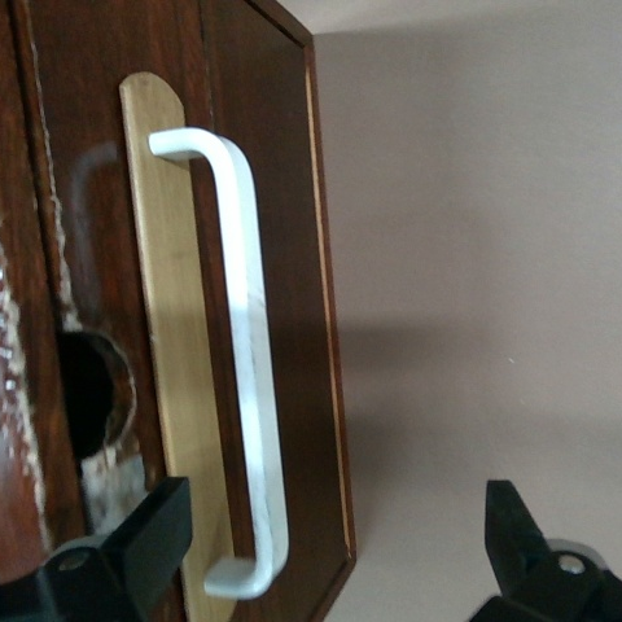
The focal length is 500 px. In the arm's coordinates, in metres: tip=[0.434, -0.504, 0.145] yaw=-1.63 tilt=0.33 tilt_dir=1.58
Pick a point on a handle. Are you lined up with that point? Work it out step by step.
Handle: pixel (233, 577)
Spot straight below the gripper: (433, 389)
Gap right in the image ≈ -0.037 m
Gap up in the image ≈ -0.028 m
Image right, in the arm's axes = (cos(yaw), sin(yaw)) = (cos(-1.63), sin(-1.63)) = (-0.059, -0.998)
Image up, in the arm's axes = (-sin(yaw), cos(yaw)) = (0.998, -0.059)
Move = gap right · image right + gap up · image up = -0.037 · (-0.059, -0.998) + (-0.028) · (0.998, -0.059) = (-0.026, 0.039) m
Target = tip + move = (0.434, -0.504) + (-0.026, 0.039) = (0.408, -0.465) m
Length of the move = √((-0.026)² + 0.039²) = 0.047 m
Lined up (within 0.02 m)? 0.047 ≥ 0.02, so no
